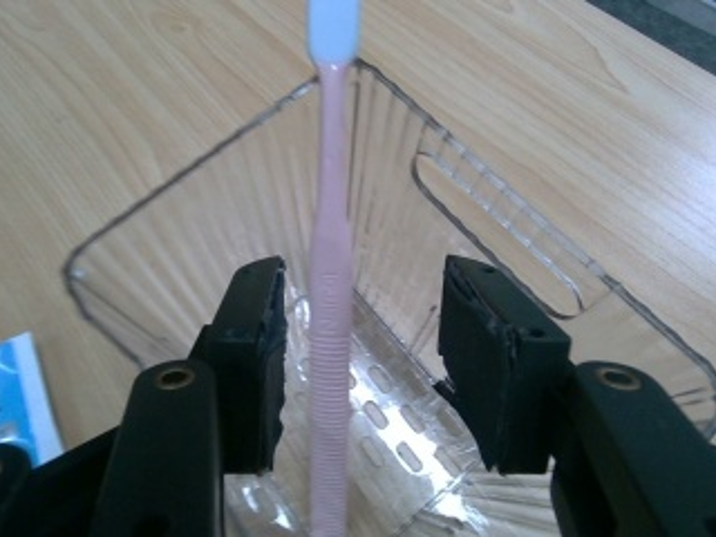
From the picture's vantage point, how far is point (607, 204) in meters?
0.249

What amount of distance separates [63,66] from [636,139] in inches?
12.81

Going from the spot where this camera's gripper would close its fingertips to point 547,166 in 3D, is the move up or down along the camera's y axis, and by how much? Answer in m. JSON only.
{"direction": "up", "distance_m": 0.059}

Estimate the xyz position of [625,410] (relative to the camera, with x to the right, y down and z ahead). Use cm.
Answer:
(3.4, 1.8, 6.4)

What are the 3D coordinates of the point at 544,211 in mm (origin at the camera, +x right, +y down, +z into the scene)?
(91, -28, 245)

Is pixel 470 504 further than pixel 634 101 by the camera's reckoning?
No

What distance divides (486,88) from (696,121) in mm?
112

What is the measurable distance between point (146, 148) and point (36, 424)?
0.144 meters

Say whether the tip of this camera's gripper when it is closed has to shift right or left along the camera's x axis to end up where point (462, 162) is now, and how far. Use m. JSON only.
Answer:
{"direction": "right", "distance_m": 0.023}

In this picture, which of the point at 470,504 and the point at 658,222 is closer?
the point at 470,504

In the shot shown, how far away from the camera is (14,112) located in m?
0.258

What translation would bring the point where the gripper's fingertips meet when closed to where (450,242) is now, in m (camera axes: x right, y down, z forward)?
(0.025, -0.014, 0.026)

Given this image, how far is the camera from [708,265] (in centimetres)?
23.7

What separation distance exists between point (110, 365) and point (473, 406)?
171 mm

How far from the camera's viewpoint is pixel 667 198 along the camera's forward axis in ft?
0.826

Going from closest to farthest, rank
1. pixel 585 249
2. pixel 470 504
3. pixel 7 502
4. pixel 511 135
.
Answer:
pixel 7 502
pixel 470 504
pixel 585 249
pixel 511 135

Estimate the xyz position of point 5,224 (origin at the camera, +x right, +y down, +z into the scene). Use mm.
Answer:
(-176, -22, 228)

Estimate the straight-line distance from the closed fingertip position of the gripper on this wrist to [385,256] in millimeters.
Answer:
69

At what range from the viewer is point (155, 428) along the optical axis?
0.057 m

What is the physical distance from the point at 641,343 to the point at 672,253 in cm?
16.6

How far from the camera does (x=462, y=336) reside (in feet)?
0.300

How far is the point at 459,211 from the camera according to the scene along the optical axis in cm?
12.7

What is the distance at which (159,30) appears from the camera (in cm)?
28.9

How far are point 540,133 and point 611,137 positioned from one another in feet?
0.123

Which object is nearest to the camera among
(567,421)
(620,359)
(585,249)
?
(567,421)

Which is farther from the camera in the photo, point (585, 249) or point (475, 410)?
point (585, 249)

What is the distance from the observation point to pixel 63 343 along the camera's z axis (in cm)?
20.5
